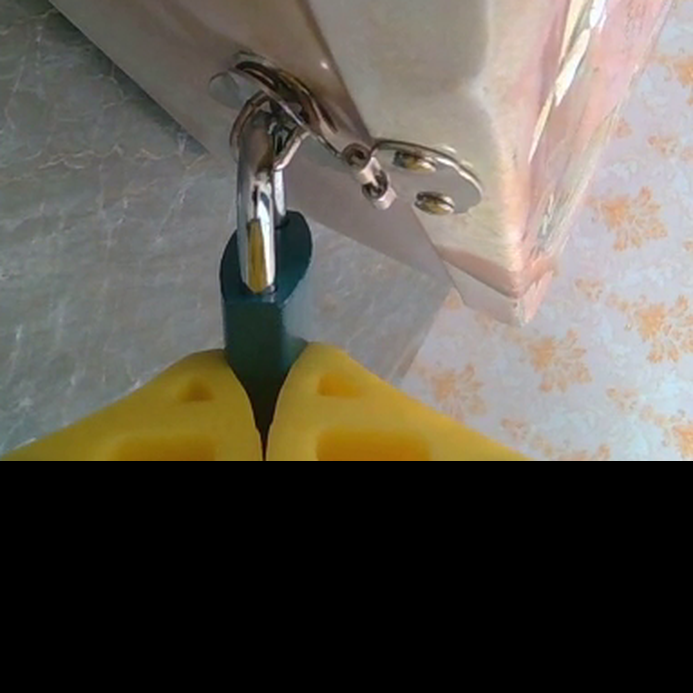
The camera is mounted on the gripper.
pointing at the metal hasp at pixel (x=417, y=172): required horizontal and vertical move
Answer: 18 mm to the right and 31 mm up
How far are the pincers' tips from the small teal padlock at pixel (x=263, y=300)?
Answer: 20 mm
